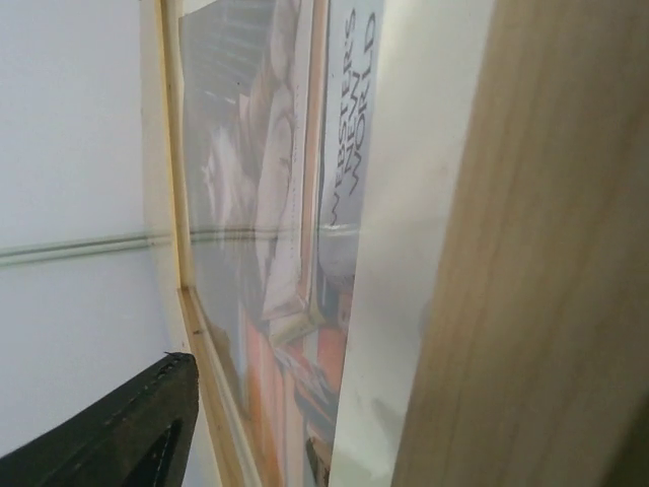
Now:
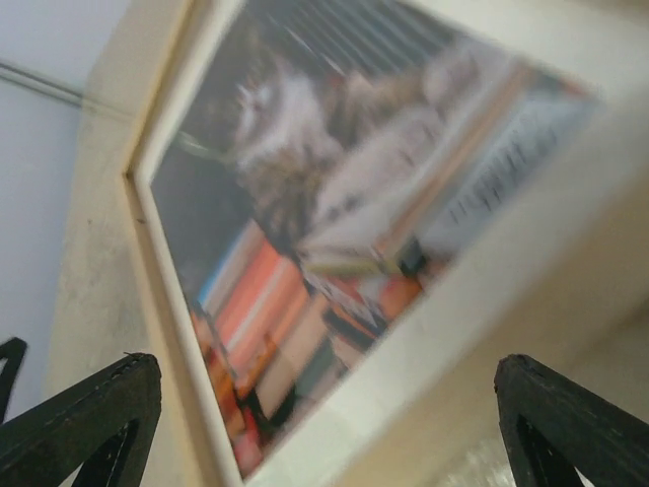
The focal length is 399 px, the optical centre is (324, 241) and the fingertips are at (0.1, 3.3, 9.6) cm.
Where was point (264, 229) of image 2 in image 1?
[245, 307]
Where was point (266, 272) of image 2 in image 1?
[256, 357]
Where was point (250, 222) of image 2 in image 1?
[239, 302]
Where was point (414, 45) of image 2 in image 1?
[257, 27]
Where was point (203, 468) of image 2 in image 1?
out of view
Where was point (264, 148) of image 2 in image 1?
[225, 218]
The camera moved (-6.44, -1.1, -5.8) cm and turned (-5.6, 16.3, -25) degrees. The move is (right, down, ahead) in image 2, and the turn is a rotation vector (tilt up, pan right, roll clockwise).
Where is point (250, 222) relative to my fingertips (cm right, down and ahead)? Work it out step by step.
Same point in image 1: (239, 302)
Lens distortion: small
Without the rotation = (239, 302) rotated by (5.6, -16.3, 25) degrees = (102, 196)
Parallax in x = 102 - 250 = -148 px
Pixels from centre = 102 - 324 = -222 px
Depth = (focal length * move right - pixels from centre * move ahead) / parallax = (399 * (-6.44) - (-222) * (-5.8)) / (-148) = (-2569.56 - 1287.6) / (-148) = -3857.16 / (-148) = 26.1 cm
Right of the camera = (x - centre x) * depth / focal length = (250 - 324) * 26.1 / 399 = -4.8 cm
Down from the camera = (y - centre y) * depth / focal length = (222 - 241) * 26.1 / 399 = -1.2 cm
From the fingertips = (right, down, depth) - fingertips = (-4.8, -1.2, 26.1) - (0.1, 3.3, 9.6) = (-4.9, -4.5, 16.5) cm
Between the fingers? no
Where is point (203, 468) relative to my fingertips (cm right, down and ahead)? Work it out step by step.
Same point in image 1: out of view, so can't triangulate
Depth by eye ≈ 24.3 cm
Right of the camera ≈ -7.5 cm
Down from the camera ≈ 14.0 cm
From the fingertips = (right, down, depth) - fingertips = (-7.5, 14.0, 24.3) - (0.1, 3.3, 9.6) = (-7.6, 10.7, 14.7) cm
Between the fingers? no
